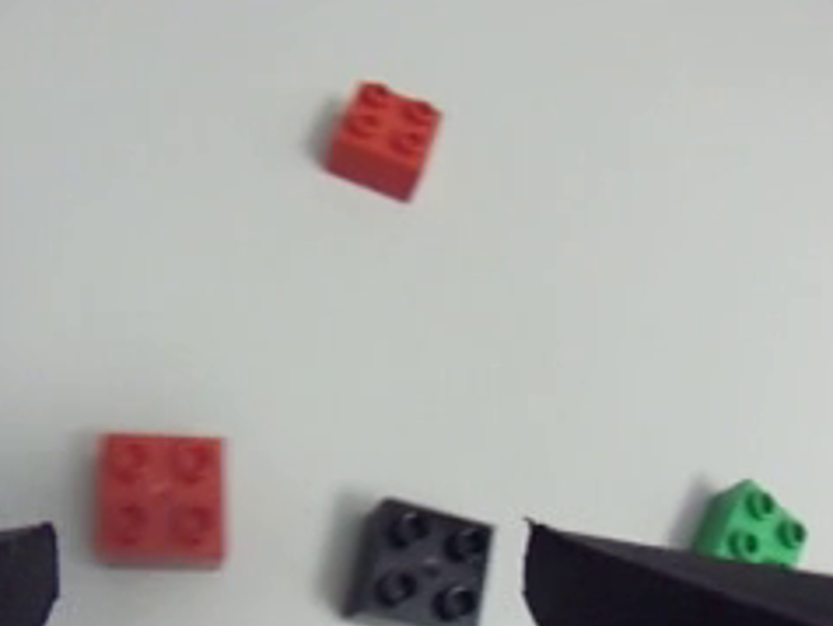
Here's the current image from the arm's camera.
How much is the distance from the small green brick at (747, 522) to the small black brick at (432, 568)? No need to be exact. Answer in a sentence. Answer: From the small green brick at (747, 522) to the small black brick at (432, 568) it is 4 inches.
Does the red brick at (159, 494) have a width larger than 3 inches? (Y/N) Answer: N.
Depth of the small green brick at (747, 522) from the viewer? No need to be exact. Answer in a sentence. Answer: The distance between the camera and the small green brick at (747, 522) comes out to 8 inches.
